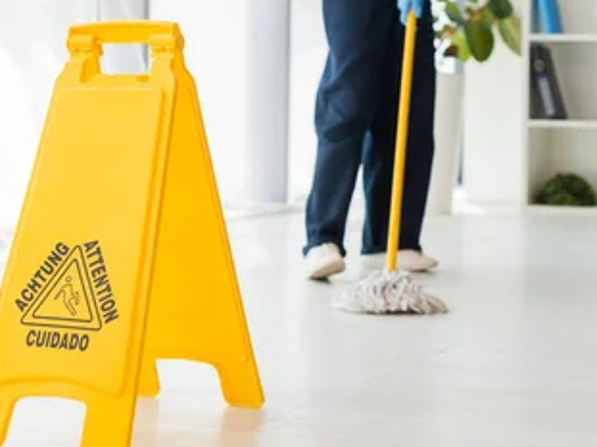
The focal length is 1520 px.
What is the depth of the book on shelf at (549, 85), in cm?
539.5
